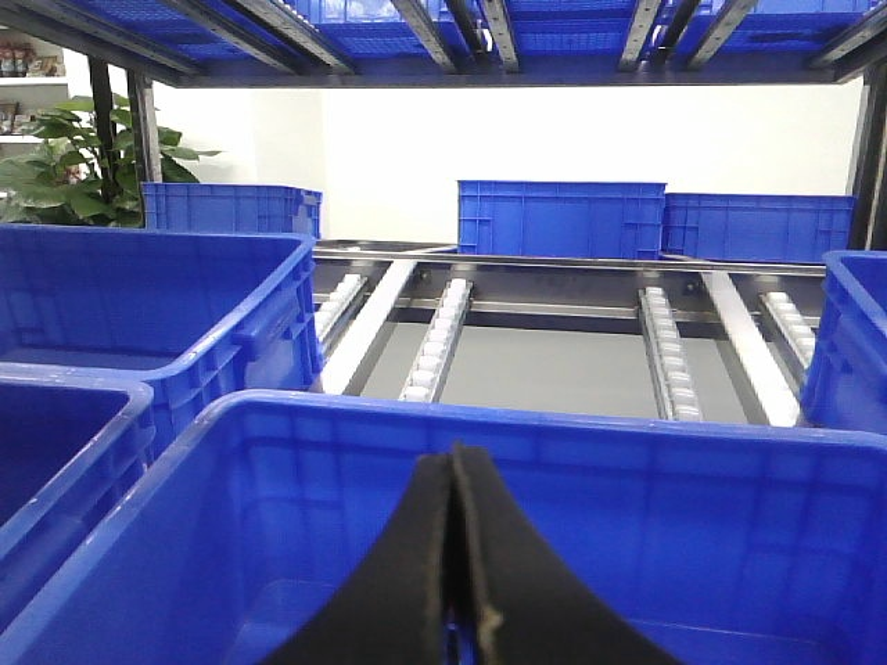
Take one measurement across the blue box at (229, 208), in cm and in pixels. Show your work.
Physical span ~ 43.4 cm
Opposite edges: (145, 205), (319, 212)
Span in the image = sqrt((319 - 145)**2 + (212 - 205)**2) = 174 px
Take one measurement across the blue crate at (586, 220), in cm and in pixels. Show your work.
Physical span ~ 38.5 cm
Opposite edges: (459, 218), (659, 221)
Span in the image = sqrt((659 - 459)**2 + (221 - 218)**2) = 200 px
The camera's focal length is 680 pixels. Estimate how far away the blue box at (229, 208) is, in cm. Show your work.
Distance = focal length * physical span / span in the image = 680 * 43.4 / 174 = 169.6 cm
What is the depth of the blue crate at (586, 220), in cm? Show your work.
Distance = focal length * physical span / span in the image = 680 * 38.5 / 200 = 130.9 cm
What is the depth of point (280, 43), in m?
1.673
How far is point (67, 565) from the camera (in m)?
0.317
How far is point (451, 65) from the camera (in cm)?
170.6
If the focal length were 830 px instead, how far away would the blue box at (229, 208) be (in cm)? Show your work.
Distance = focal length * physical span / span in the image = 830 * 43.4 / 174 = 207.0 cm
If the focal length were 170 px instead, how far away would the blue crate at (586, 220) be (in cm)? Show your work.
Distance = focal length * physical span / span in the image = 170 * 38.5 / 200 = 32.7 cm
